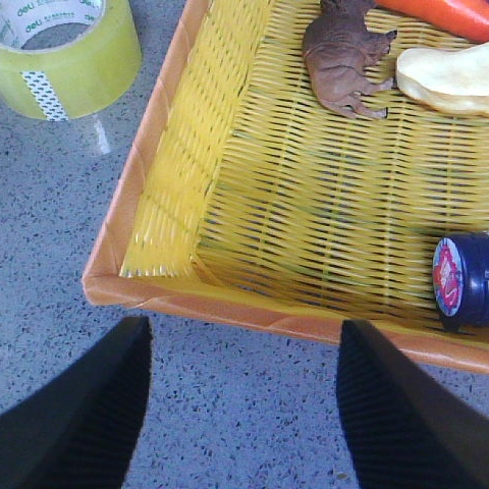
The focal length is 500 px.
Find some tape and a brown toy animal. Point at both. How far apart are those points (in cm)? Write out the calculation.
Tape: at (63, 82), depth ≈ 28.7 cm
Brown toy animal: at (340, 46), depth ≈ 29.0 cm
Difference across the image ≈ 16.0 cm
Depth difference = 29.0 - 28.7 = 0.3 cm
Straight-line distance = √(difference across the image² + depth difference²) = √(16.0² + 0.3²) = 16.0 cm
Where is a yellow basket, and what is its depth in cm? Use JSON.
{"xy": [270, 213], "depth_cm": 26.9}
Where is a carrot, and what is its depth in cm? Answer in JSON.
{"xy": [476, 20], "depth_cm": 29.9}
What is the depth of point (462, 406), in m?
0.08
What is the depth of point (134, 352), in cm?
10.0
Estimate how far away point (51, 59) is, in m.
0.28
